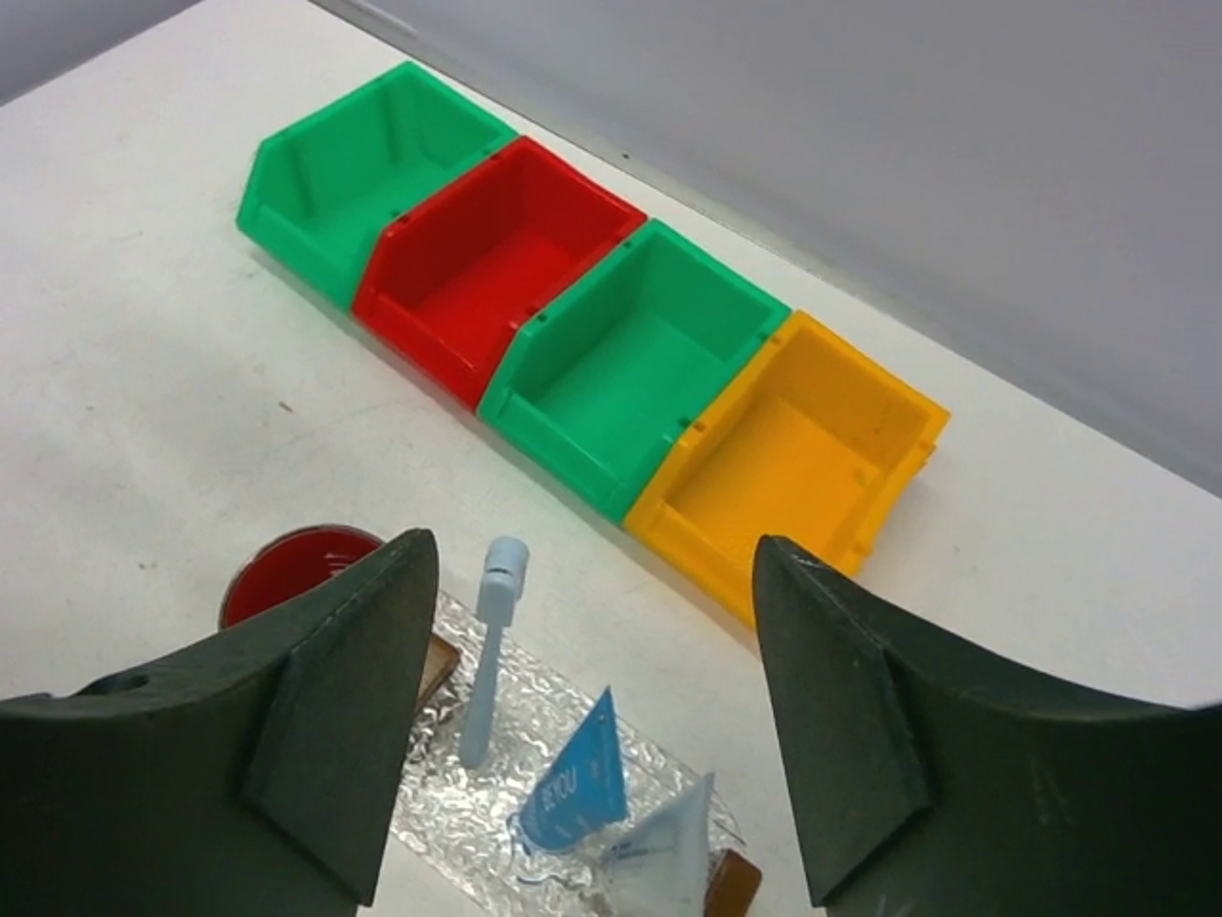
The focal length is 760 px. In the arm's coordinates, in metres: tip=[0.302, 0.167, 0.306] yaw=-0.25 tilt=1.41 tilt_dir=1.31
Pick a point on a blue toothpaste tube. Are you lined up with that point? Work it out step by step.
Blue toothpaste tube: at (579, 797)
Going straight down, the gripper lands at: (540, 778)
Offset right in the image ≈ 0.011 m
Offset up in the image ≈ -0.024 m
Image right, in the arm's axes = (cos(yaw), sin(yaw)) = (cos(-0.25), sin(-0.25)) = (0.969, -0.247)
Image up, in the arm's axes = (-sin(yaw), cos(yaw)) = (0.247, 0.969)
Move = offset right × image right + offset up × image up = 0.011 × (0.969, -0.247) + (-0.024) × (0.247, 0.969) = (0.005, -0.026) m
Target = tip + move = (0.302, 0.167) + (0.005, -0.026) = (0.307, 0.141) m
Length of the move = √(0.005² + (-0.026)²) = 0.026 m
Lined up (within 0.02 m)? 0.026 ≥ 0.02, so no
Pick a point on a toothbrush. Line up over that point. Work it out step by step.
Toothbrush: at (503, 581)
Going straight down, the gripper lands at: (540, 778)
Offset right in the image ≈ -0.021 m
Offset up in the image ≈ 0.039 m
Image right, in the arm's axes = (cos(yaw), sin(yaw)) = (cos(-0.25), sin(-0.25)) = (0.969, -0.247)
Image up, in the arm's axes = (-sin(yaw), cos(yaw)) = (0.247, 0.969)
Move = offset right × image right + offset up × image up = -0.021 × (0.969, -0.247) + 0.039 × (0.247, 0.969) = (-0.011, 0.043) m
Target = tip + move = (0.302, 0.167) + (-0.011, 0.043) = (0.291, 0.210) m
Length of the move = √((-0.011)² + 0.043²) = 0.044 m
Lined up already (within 0.02 m)? 0.044 ≥ 0.02, so no
